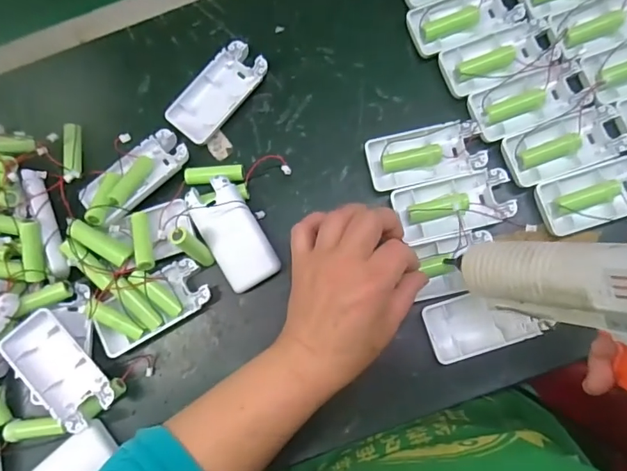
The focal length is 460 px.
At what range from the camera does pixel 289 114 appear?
0.414 metres

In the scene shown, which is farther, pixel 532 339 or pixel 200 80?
pixel 200 80

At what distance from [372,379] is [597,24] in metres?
0.365

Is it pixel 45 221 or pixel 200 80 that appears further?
pixel 200 80

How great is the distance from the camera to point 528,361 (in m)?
0.357

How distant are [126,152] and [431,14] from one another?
0.966 ft

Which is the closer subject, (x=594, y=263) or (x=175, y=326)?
(x=594, y=263)

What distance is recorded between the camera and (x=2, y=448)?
14.76 inches

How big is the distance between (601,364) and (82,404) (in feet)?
1.217

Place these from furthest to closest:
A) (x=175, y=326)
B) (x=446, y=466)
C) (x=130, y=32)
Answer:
(x=130, y=32) > (x=175, y=326) > (x=446, y=466)

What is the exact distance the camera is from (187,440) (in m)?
0.307

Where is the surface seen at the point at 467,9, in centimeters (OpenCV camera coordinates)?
(13.5, -19.8, 40.7)

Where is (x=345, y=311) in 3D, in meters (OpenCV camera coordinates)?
(0.021, 0.050, 0.308)

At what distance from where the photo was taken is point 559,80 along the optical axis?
39.6 centimetres

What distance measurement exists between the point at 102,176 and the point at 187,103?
0.097 metres

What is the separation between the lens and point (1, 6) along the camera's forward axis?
602 millimetres

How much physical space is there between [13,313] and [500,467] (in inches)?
14.09

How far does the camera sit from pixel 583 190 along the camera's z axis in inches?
14.66

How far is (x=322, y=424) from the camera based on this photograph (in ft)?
1.168

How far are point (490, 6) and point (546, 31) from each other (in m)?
0.053

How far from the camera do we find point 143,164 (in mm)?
404

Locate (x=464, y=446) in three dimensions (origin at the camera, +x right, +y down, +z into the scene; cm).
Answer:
(8.9, 12.4, 27.4)

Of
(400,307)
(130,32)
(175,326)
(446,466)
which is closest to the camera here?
(446,466)
